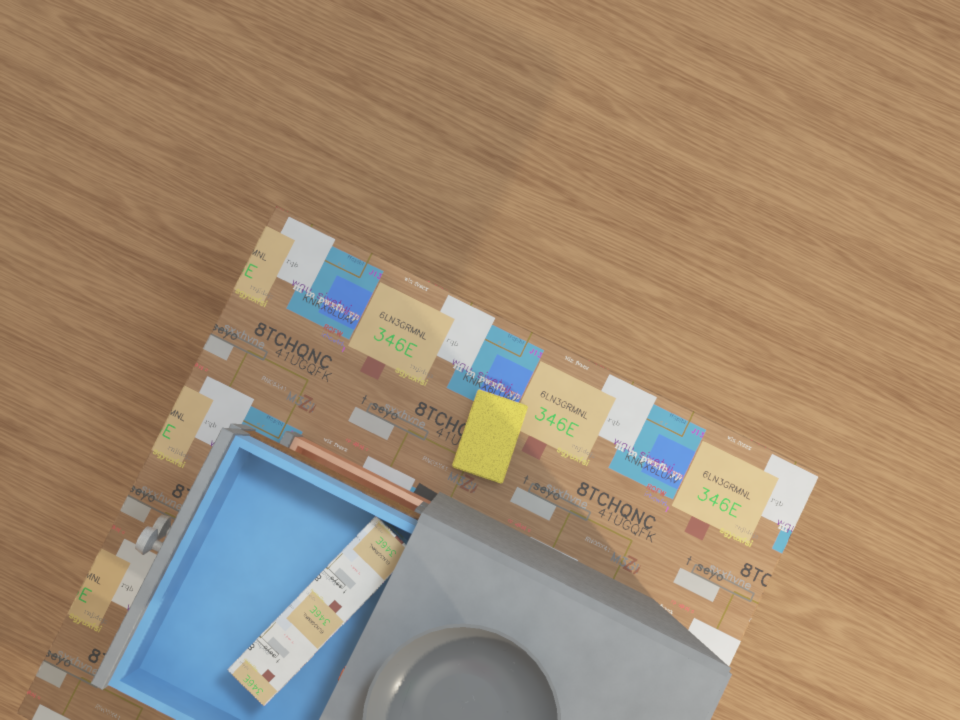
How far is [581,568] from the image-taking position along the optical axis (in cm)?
144.3

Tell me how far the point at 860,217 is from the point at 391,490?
124.0cm

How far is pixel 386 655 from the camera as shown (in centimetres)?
108.2

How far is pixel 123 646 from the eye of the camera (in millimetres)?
1094

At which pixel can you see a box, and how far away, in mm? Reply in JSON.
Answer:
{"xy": [319, 610], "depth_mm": 1136}

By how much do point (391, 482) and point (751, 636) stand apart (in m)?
1.000

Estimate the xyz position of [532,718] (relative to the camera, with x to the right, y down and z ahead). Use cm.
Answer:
(4.7, 31.8, 106.3)

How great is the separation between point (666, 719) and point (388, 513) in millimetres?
313

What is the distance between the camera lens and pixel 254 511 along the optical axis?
1.181 metres

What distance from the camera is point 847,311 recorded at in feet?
7.490

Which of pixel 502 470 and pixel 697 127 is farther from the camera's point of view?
pixel 697 127

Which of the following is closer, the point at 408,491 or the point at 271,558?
the point at 271,558

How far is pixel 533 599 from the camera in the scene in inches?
42.74

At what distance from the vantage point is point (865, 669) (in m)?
2.236

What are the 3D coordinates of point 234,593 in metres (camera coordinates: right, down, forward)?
(-0.241, 0.229, 1.176)

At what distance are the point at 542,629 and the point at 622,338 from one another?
1247 millimetres

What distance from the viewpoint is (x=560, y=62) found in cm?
231.7

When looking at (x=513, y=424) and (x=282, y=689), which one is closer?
(x=282, y=689)
